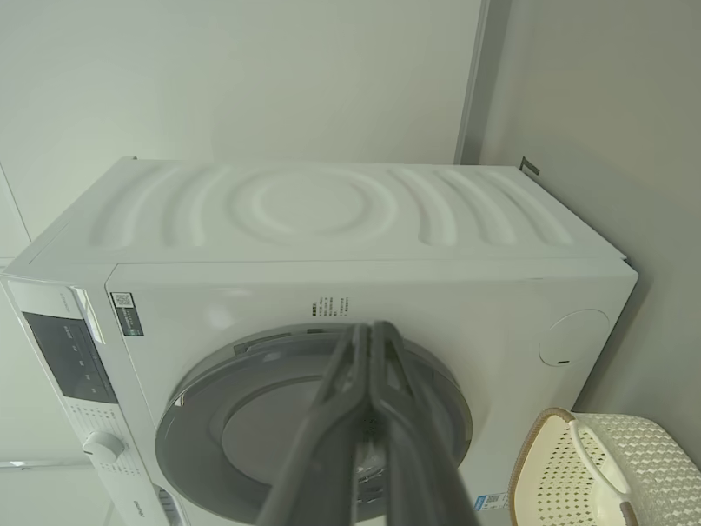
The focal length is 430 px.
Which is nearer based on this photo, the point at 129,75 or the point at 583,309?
the point at 583,309

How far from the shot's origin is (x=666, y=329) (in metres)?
0.537

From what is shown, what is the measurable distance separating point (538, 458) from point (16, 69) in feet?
3.863

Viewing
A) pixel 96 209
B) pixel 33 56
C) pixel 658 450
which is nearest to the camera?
pixel 658 450

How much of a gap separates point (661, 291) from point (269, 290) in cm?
50.1

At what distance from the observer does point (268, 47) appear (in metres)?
0.984

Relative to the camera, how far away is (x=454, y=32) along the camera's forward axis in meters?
0.983

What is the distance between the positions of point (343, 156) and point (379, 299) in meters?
0.668

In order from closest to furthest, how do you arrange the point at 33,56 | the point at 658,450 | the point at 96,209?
the point at 658,450 < the point at 96,209 < the point at 33,56

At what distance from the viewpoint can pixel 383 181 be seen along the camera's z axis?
0.695 meters

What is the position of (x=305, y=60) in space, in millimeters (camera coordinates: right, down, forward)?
(-101, -459, 999)

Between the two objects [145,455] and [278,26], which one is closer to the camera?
[145,455]

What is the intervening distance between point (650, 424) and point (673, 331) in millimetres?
124

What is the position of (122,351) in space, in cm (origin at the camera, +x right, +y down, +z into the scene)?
(-27.9, 10.9, 53.6)

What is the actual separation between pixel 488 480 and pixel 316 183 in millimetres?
653

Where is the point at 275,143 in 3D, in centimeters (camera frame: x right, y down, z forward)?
(-17.6, -28.5, 105.0)

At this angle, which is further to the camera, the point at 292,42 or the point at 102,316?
the point at 292,42

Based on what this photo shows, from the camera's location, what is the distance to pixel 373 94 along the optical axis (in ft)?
3.416

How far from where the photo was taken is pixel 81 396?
0.595 meters

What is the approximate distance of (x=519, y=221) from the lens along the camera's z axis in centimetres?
62.3

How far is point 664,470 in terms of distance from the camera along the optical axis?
0.443m

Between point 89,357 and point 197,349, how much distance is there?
13.9 centimetres

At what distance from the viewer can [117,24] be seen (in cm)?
84.1
